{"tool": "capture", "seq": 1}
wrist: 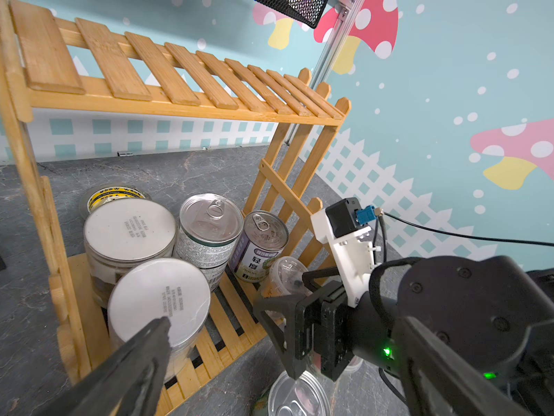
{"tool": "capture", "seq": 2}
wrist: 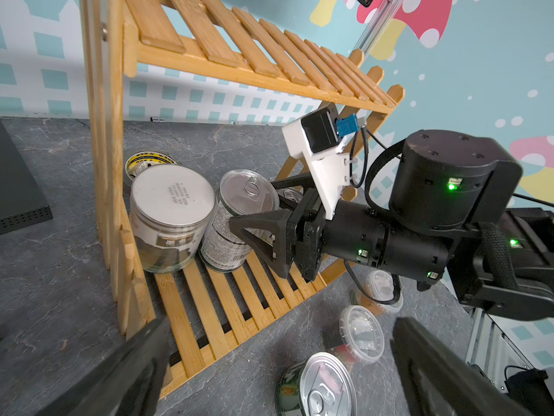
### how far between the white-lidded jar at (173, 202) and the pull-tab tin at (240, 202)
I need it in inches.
around 2.8 inches

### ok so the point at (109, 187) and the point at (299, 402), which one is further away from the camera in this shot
the point at (299, 402)

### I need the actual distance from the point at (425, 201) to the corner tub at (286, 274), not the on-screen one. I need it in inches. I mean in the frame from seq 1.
around 20.7 inches

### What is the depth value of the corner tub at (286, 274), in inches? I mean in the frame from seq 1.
around 13.0 inches

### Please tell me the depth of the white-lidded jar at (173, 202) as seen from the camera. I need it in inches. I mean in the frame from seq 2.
around 9.6 inches

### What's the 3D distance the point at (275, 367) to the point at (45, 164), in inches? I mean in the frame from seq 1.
around 18.9 inches

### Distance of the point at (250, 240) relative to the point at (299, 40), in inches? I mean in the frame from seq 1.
around 23.1 inches

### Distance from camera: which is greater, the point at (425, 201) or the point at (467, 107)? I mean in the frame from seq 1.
the point at (425, 201)

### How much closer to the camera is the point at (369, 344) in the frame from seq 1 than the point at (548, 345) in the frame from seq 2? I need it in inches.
13.8 inches

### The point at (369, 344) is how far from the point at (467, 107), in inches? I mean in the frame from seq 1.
around 24.1 inches

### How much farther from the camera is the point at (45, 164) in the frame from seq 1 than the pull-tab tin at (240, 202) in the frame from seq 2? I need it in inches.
4.9 inches

